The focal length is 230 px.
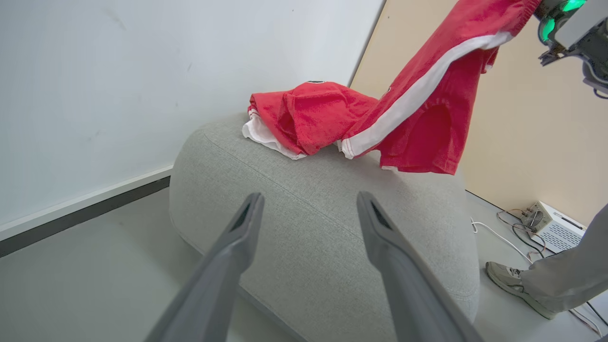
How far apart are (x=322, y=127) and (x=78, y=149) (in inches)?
19.13

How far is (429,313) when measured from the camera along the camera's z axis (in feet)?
0.188

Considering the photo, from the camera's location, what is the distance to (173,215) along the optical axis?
0.454 metres

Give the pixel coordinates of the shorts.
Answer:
[427,104]

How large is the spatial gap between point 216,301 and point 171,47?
60.2cm

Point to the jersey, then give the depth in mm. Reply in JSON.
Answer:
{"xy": [308, 114], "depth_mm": 367}

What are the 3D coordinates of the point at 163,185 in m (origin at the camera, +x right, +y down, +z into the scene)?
(-0.416, 0.012, 0.675)

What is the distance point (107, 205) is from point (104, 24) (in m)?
0.405

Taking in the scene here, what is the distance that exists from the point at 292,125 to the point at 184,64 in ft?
1.215

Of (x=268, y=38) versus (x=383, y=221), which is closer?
(x=383, y=221)

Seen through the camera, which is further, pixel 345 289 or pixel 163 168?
pixel 163 168

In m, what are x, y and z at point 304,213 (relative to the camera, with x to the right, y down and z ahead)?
(0.000, 0.047, 0.331)

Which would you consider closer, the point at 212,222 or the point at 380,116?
the point at 380,116

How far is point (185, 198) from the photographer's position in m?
0.410

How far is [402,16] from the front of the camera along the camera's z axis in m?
1.222

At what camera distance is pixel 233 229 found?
8.5cm

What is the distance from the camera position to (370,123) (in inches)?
13.38

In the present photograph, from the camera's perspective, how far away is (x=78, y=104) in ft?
1.324

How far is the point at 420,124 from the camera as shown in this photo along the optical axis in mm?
331

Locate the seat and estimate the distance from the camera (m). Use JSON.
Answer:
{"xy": [308, 228], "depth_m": 0.326}
